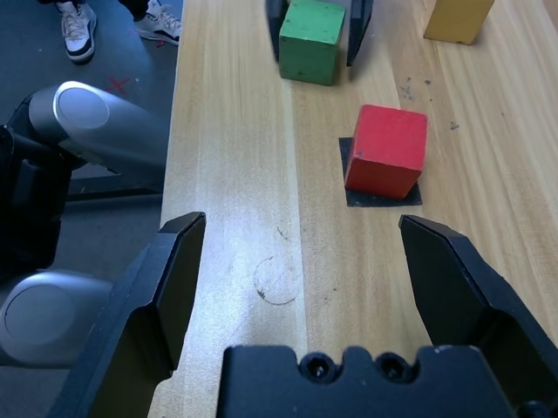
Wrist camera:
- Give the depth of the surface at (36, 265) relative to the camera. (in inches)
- around 14.1 in
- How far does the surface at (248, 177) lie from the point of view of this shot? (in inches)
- around 9.5 in
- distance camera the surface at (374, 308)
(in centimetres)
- around 20.2 cm
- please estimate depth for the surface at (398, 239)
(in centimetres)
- around 21.9 cm
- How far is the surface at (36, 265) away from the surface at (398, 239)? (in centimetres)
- around 36.2 cm
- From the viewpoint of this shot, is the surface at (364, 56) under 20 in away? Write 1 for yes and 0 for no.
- 1
